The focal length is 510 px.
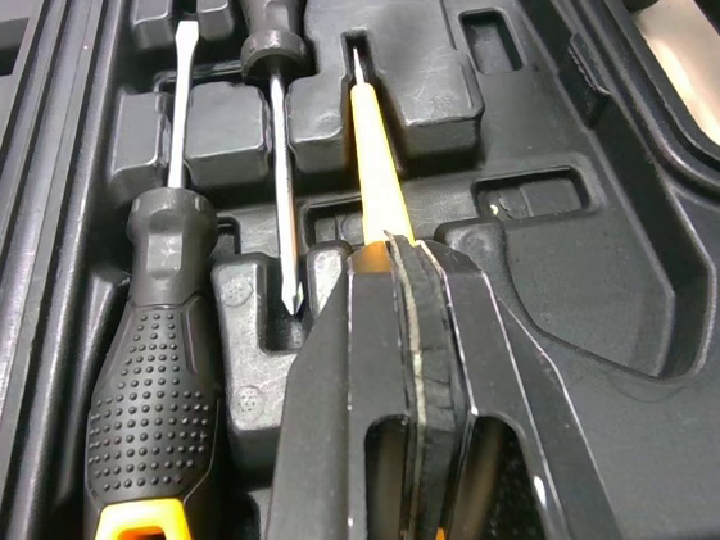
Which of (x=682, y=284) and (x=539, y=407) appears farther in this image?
(x=682, y=284)

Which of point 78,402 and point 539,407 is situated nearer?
point 539,407

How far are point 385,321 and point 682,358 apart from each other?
2.77 inches

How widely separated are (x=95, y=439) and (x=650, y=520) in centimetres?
9.9

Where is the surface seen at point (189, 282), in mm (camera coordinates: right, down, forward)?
(-38, 3, 113)

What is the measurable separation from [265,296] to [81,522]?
0.178 feet

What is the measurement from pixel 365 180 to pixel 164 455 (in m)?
0.072

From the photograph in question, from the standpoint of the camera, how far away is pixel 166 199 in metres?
0.122

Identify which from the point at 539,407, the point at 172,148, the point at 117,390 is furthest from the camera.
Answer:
the point at 172,148

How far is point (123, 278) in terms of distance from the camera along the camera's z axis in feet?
0.395

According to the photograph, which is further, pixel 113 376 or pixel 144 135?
pixel 144 135

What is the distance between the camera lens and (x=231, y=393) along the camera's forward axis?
0.100 metres

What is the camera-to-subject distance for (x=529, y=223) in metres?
0.124

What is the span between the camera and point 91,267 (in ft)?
0.388

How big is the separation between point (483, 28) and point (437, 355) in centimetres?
13.5

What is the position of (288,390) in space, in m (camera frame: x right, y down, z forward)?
(-0.009, 0.014, 0.060)

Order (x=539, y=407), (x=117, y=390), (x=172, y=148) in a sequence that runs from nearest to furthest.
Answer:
(x=539, y=407), (x=117, y=390), (x=172, y=148)

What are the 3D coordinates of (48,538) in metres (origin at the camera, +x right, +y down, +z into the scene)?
(-0.055, 0.047, 0.090)

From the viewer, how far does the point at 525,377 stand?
0.060 meters

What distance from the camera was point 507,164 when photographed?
5.20 inches

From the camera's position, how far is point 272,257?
0.123 metres

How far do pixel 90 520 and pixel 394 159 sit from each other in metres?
0.103

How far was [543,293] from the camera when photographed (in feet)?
0.366
